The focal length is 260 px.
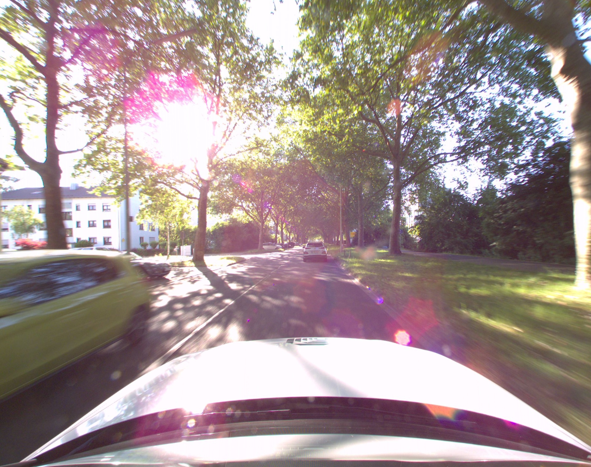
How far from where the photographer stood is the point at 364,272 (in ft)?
34.8

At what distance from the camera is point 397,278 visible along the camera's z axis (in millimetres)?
8654

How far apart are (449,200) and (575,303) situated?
868 inches

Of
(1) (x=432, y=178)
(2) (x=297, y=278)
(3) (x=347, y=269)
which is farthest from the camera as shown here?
(1) (x=432, y=178)

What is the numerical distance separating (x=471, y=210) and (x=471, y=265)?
15.9m

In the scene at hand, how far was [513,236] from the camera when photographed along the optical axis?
15.1 m

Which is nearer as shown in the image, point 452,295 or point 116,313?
point 116,313

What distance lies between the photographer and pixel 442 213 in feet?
79.8

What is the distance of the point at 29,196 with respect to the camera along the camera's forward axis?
45582mm

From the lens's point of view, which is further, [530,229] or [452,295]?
[530,229]

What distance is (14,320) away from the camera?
8.04 ft

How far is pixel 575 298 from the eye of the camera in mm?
4678

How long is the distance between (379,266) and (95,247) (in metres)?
11.0

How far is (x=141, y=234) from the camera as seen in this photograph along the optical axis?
2020 inches

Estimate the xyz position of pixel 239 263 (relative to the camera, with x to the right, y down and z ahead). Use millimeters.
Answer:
(-4093, 2206, 19174)

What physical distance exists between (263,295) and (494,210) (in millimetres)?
16384

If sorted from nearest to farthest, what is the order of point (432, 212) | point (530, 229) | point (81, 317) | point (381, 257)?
1. point (81, 317)
2. point (530, 229)
3. point (381, 257)
4. point (432, 212)

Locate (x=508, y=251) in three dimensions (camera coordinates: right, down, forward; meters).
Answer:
(12.95, 1.06, 15.25)

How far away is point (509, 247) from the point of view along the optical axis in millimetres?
14702

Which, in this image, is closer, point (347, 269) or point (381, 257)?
point (347, 269)

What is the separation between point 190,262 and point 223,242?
24.5 metres

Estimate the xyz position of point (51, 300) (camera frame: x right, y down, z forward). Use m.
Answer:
(-2.54, 0.69, 2.78)

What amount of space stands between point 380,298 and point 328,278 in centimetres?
402
